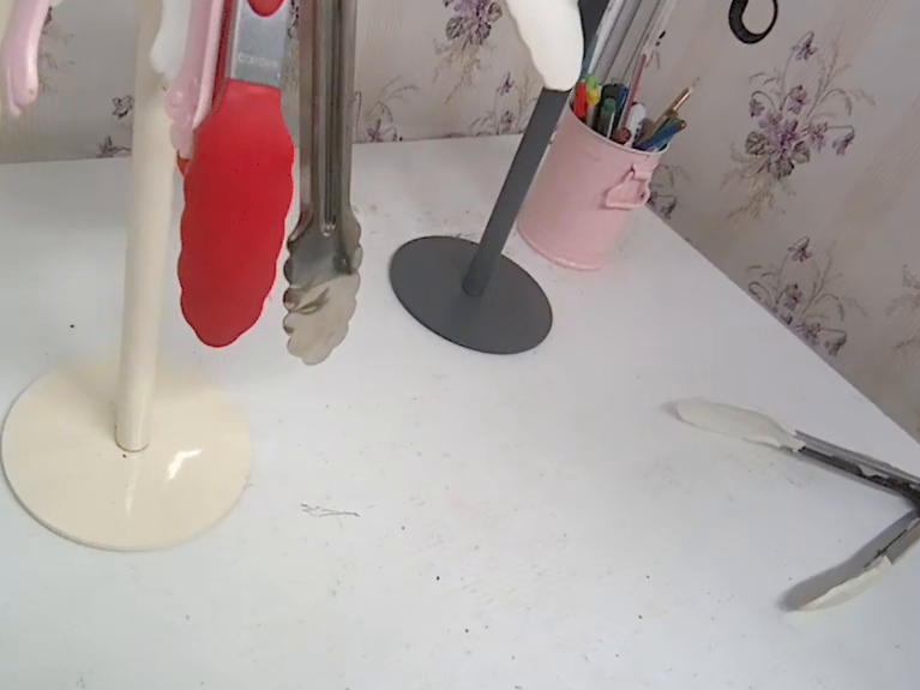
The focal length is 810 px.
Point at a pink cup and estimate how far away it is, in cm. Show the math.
Location: (593, 186)
Opposite edges: (554, 262), (611, 142)
Apparent size = √((611 - 554)² + (262 - 142)²) = 133 px
True size ≈ 11.0 cm
Depth = focal length × true size / apparent size = 810 × 11.0 / 133 = 67.0 cm
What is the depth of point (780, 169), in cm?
83.9
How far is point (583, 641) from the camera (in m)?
0.457
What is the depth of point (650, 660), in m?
0.461
